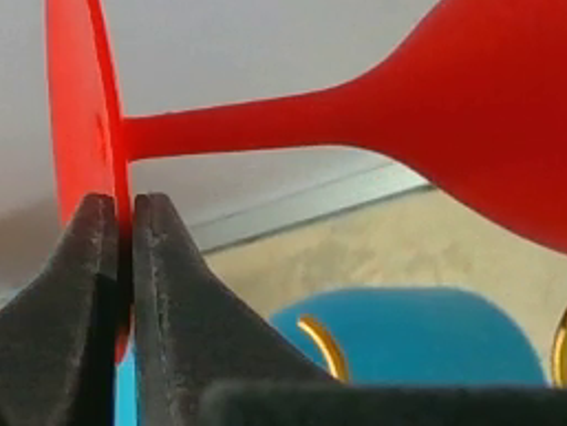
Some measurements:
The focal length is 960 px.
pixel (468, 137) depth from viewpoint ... 0.157 m
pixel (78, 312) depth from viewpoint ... 0.095 m
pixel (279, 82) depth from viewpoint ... 0.524 m
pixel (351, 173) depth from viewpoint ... 0.664 m
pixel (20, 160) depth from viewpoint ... 0.615 m
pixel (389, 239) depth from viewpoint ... 0.636 m
